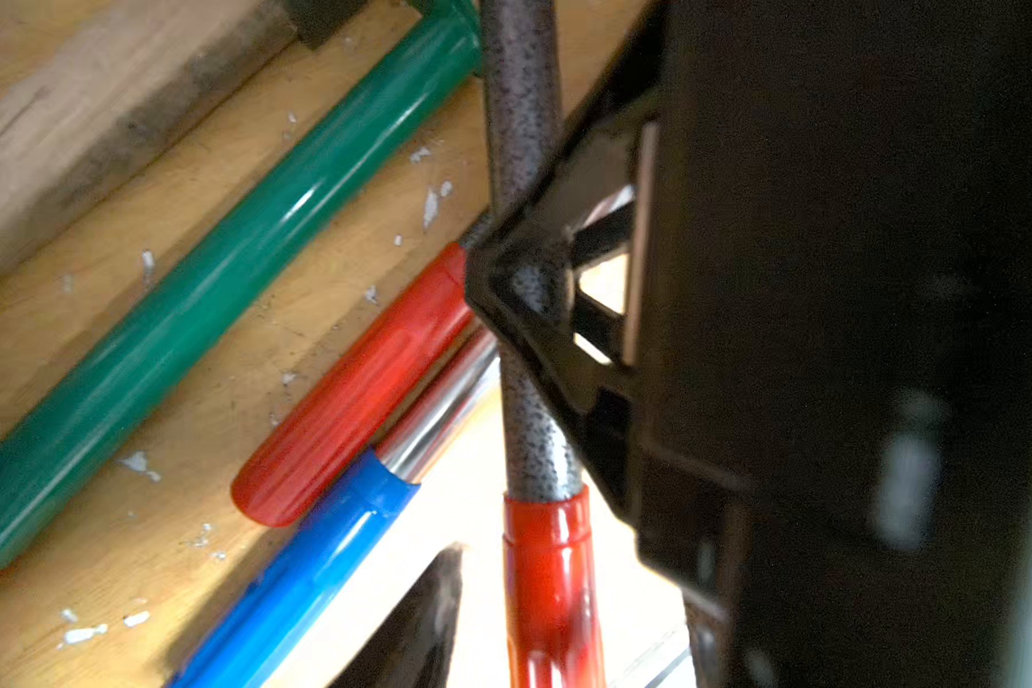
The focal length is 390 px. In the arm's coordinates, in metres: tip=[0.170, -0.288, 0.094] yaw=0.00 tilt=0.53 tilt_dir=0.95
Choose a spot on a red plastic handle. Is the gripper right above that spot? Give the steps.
Red plastic handle: at (304, 454)
Going straight down, the gripper lands at: (559, 564)
Gap right in the picture ≈ -0.071 m
Gap up in the picture ≈ 0.014 m
Picture right, in the arm's axes = (cos(yaw), sin(yaw)) = (cos(0.00), sin(0.00)) = (1.000, 0.000)
Picture up, in the arm's axes = (-sin(yaw), cos(yaw)) = (0.000, 1.000)
Move = gap right · picture right + gap up · picture up = -0.071 · (1.000, 0.000) + 0.014 · (0.000, 1.000) = (-0.071, 0.014) m
New position = tip + move = (0.170, -0.288) + (-0.071, 0.014) = (0.099, -0.274) m
Length of the move = √((-0.071)² + 0.014²) = 0.072 m
Lined up (within 0.02 m)? 0.072 ≥ 0.02, so no
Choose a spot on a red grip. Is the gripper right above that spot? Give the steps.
Red grip: at (556, 648)
Going straight down, the gripper lands at: (559, 564)
Gap right in the picture ≈ -0.002 m
Gap up in the picture ≈ -0.017 m
Picture right, in the arm's axes = (cos(yaw), sin(yaw)) = (cos(0.00), sin(0.00)) = (1.000, 0.000)
Picture up, in the arm's axes = (-sin(yaw), cos(yaw)) = (0.000, 1.000)
Move = gap right · picture right + gap up · picture up = -0.002 · (1.000, 0.000) + (-0.017) · (0.000, 1.000) = (-0.002, -0.017) m
New position = tip + move = (0.170, -0.288) + (-0.002, -0.017) = (0.168, -0.305) m
Length of the move = √((-0.002)² + (-0.017)²) = 0.017 m
Lined up (within 0.02 m)? 0.017 < 0.02, so yes
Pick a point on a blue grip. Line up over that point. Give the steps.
Blue grip: at (288, 595)
Going straight down, the gripper lands at: (559, 564)
Gap right in the picture ≈ -0.077 m
Gap up in the picture ≈ -0.032 m
Picture right, in the arm's axes = (cos(yaw), sin(yaw)) = (cos(0.00), sin(0.00)) = (1.000, 0.000)
Picture up, in the arm's axes = (-sin(yaw), cos(yaw)) = (0.000, 1.000)
Move = gap right · picture right + gap up · picture up = -0.077 · (1.000, 0.000) + (-0.032) · (0.000, 1.000) = (-0.077, -0.032) m
New position = tip + move = (0.170, -0.288) + (-0.077, -0.032) = (0.093, -0.320) m
Length of the move = √((-0.077)² + (-0.032)²) = 0.083 m
Already lined up (within 0.02 m)? 0.083 ≥ 0.02, so no
